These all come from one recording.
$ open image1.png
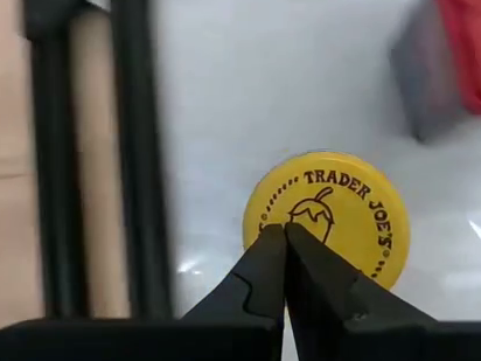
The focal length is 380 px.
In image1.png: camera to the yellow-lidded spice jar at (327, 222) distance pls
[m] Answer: 0.111
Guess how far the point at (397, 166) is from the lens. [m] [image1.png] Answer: 0.198
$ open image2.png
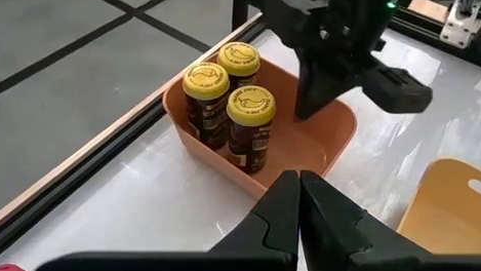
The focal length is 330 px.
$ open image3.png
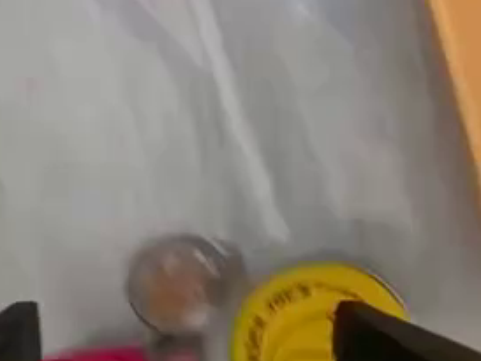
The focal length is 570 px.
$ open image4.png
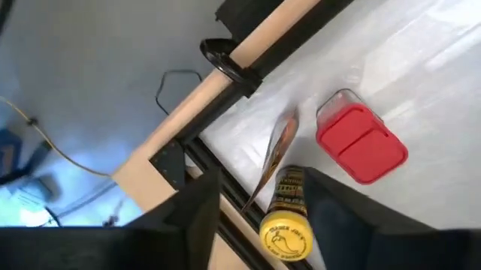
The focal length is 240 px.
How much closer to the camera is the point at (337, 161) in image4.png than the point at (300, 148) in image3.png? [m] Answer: 0.061
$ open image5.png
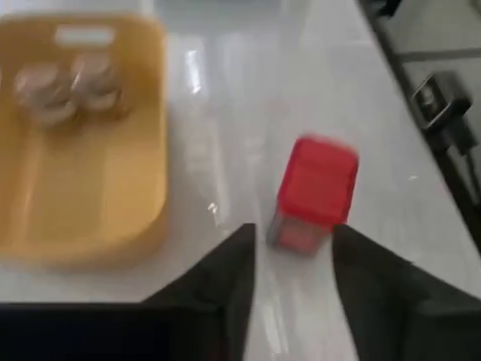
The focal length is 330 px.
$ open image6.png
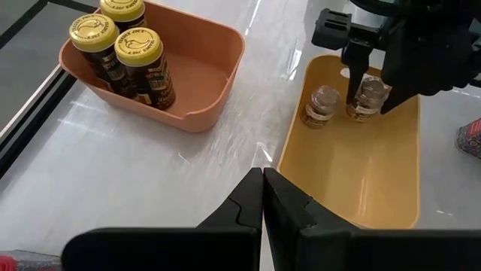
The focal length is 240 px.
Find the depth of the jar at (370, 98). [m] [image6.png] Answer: 0.300
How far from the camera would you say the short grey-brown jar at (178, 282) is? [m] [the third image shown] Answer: 0.215
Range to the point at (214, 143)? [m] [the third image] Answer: 0.279
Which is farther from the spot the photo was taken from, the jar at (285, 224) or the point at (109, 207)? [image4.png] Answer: point at (109, 207)
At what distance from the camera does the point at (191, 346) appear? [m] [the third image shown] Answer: 0.243
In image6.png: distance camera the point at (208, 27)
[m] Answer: 0.334
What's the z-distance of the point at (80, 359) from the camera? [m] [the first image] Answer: 0.035
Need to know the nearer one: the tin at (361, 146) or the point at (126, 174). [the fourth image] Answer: tin at (361, 146)
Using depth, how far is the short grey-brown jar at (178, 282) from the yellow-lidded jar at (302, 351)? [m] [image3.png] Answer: 0.073
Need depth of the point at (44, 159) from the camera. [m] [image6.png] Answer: 0.309
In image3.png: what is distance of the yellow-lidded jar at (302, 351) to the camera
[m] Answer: 0.153
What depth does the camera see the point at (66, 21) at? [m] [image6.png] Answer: 1.552
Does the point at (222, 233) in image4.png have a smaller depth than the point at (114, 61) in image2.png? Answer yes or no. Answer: Yes.
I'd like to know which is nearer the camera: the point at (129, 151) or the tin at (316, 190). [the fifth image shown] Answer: tin at (316, 190)
